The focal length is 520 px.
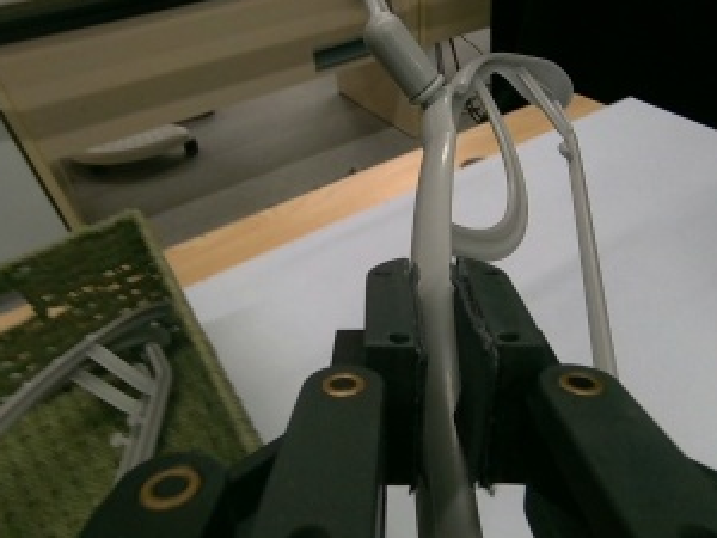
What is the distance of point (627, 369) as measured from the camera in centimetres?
36.1

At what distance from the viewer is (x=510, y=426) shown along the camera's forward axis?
0.260 feet

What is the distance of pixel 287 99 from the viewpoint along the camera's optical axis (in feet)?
7.32

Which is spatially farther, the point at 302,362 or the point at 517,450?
the point at 302,362

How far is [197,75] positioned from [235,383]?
49.41 inches

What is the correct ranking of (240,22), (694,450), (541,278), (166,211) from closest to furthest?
1. (694,450)
2. (541,278)
3. (240,22)
4. (166,211)

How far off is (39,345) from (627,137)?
62.5 cm

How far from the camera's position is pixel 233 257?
1.716 feet

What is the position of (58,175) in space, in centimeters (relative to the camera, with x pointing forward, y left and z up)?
(141.3, 79.9, 24.8)

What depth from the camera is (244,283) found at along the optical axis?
0.47 meters

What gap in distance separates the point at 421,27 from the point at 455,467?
1770 millimetres

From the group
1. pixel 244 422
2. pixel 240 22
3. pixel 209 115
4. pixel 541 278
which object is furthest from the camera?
pixel 209 115

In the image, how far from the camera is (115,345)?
0.38 meters

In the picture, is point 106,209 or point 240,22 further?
point 106,209

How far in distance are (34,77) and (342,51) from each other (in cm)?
82.5

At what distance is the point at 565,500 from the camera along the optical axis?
6.7cm

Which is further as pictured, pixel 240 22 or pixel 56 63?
pixel 240 22

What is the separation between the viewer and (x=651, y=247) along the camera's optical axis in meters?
0.46

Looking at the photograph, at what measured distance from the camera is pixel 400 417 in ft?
0.26

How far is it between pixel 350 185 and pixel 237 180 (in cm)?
123.9

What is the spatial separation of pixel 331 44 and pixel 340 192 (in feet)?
3.74

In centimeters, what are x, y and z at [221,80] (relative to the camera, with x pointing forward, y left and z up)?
(146.6, 38.2, 52.7)

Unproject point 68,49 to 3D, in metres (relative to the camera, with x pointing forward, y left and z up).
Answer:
(1.226, 0.672, 0.509)
